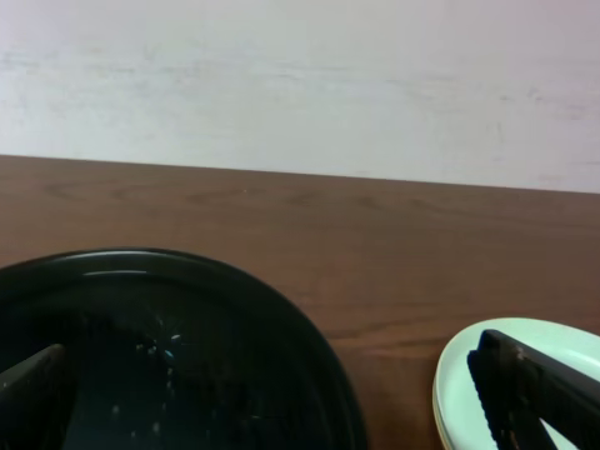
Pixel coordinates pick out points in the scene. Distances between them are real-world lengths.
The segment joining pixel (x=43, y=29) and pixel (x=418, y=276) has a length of 55.9 centimetres.
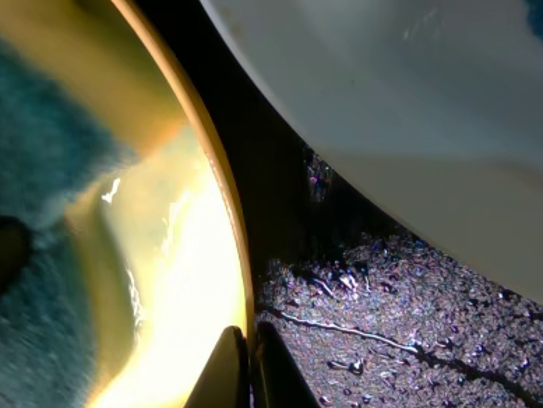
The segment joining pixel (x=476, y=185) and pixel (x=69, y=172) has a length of 8.1 centimetres.
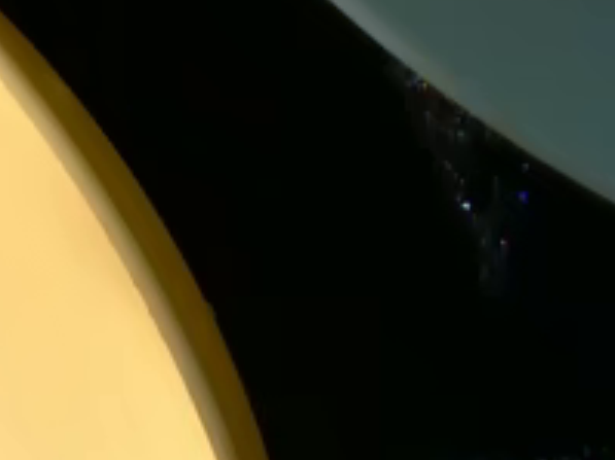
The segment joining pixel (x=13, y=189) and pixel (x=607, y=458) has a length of 6.5 centimetres.
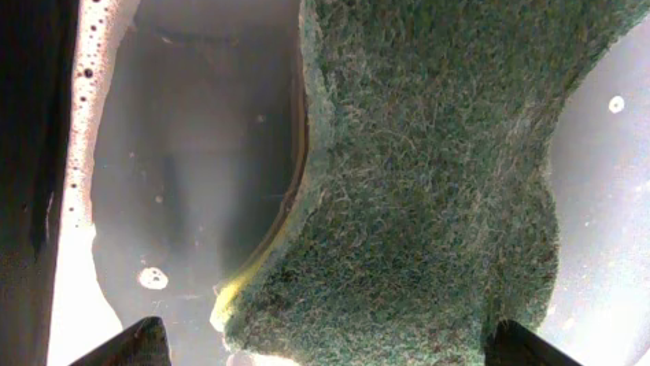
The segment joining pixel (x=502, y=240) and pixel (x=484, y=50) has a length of 3.8 centimetres.
